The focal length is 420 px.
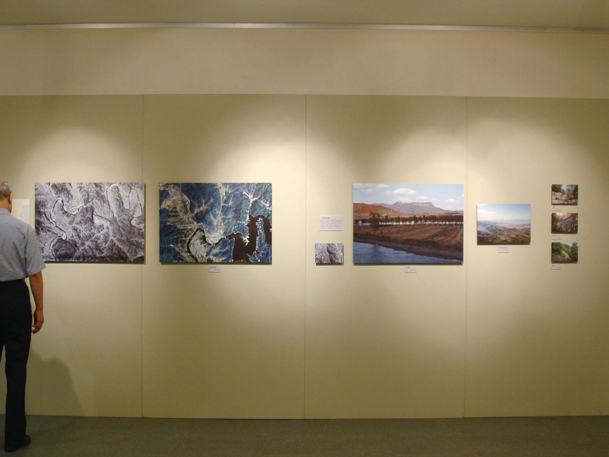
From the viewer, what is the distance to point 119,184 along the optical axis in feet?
11.4

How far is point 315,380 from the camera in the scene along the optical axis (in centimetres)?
371

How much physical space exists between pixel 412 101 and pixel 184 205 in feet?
7.26

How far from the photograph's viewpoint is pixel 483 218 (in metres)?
3.93

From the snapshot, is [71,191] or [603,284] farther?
[603,284]

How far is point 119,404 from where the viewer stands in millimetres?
3515

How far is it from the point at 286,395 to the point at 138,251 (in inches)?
70.4

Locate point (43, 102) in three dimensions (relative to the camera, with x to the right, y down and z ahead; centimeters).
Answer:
(-234, -112, 343)

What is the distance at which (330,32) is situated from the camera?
3.75 m

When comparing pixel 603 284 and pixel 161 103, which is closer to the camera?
pixel 161 103

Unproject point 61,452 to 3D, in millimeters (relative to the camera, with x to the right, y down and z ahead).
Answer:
(-1784, 1639, 2893)

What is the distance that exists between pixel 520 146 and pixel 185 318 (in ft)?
11.0

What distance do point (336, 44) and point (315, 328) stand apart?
8.29ft

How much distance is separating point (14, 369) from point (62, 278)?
2.80 ft

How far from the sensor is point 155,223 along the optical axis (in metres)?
3.54

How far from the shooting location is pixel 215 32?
3.61 meters

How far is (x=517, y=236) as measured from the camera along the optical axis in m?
3.98

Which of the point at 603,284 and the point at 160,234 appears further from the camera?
the point at 603,284

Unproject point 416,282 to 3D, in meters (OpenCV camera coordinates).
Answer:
(0.95, 0.47, 3.83)

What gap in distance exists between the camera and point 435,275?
152 inches

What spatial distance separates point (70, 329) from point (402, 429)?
295 cm
